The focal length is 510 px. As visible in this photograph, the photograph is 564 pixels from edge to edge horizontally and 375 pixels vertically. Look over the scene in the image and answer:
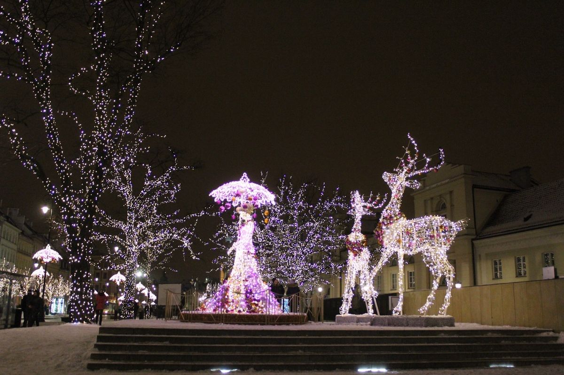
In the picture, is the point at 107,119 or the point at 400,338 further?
the point at 107,119

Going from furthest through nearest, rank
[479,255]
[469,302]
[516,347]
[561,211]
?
[479,255] → [561,211] → [469,302] → [516,347]

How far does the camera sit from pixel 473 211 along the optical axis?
36469 mm

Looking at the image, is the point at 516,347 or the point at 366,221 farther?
the point at 366,221

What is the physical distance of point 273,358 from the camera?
12633mm

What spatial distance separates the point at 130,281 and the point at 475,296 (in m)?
22.3

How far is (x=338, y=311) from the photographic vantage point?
35625mm

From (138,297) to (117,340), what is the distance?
1348 inches

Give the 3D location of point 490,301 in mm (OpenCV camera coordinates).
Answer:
(8114, 4417, 19984)

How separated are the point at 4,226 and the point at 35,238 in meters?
18.6

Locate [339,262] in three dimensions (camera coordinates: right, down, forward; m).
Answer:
(5.24, 6.85, 46.88)

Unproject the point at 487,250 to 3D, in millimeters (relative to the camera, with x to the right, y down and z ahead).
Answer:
(13917, 4304, 34906)

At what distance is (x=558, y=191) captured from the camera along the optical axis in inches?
1255

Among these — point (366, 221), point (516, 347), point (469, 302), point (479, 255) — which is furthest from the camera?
point (366, 221)

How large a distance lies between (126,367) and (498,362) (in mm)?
9691

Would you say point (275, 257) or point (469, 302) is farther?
point (275, 257)

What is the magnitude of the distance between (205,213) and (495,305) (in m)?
18.6

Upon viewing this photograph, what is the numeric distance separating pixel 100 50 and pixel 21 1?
10.9 ft

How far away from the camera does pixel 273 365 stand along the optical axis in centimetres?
1236

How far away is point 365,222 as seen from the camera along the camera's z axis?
53.0 metres

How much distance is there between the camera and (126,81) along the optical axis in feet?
74.1

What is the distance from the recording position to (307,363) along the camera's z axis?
12578 millimetres

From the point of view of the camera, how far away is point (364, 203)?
69.5 feet
